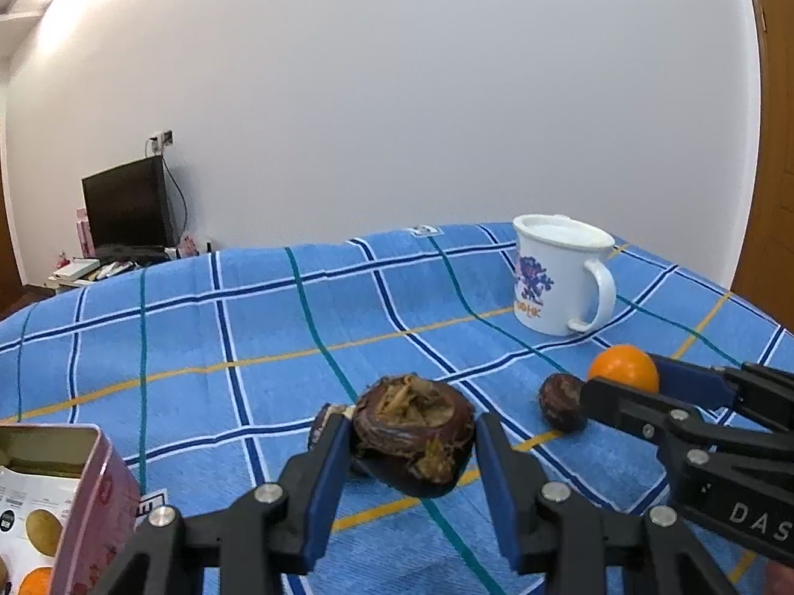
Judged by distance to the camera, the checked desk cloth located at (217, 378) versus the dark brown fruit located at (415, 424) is farther.
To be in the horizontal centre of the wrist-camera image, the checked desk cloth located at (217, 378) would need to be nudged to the right.
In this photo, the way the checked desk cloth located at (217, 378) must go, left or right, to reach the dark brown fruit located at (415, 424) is right.
